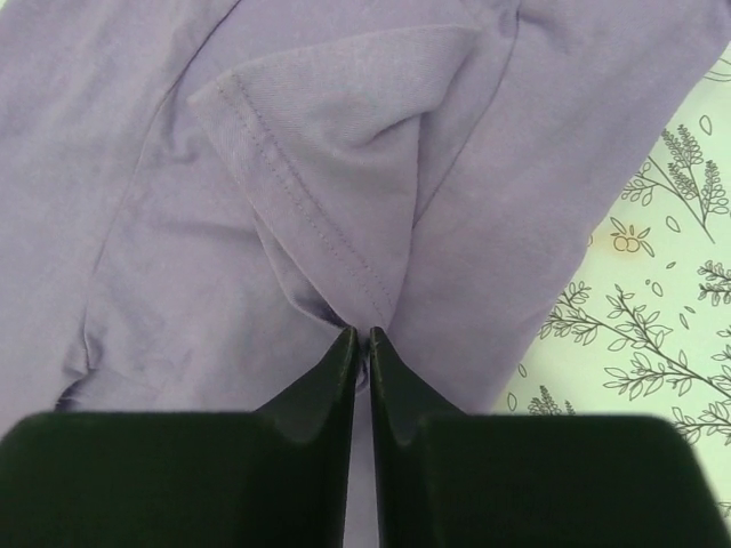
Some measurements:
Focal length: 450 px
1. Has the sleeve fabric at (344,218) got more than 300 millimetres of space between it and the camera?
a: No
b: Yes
a
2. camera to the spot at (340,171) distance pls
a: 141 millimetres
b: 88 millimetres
a
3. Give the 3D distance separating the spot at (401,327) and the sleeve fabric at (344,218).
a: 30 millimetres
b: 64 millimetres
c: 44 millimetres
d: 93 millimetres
c
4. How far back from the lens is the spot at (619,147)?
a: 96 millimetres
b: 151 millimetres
b
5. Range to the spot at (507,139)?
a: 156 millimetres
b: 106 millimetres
a
